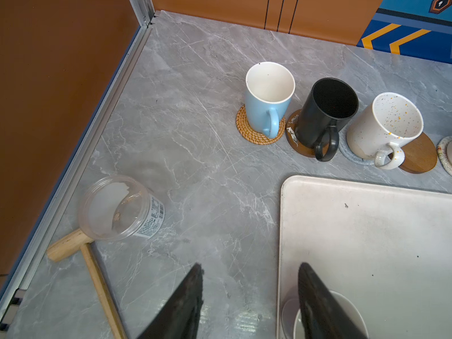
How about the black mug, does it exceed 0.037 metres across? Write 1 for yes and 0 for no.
1
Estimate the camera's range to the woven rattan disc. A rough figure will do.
around 0.39 metres
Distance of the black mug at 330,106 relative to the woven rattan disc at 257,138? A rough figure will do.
around 0.16 metres
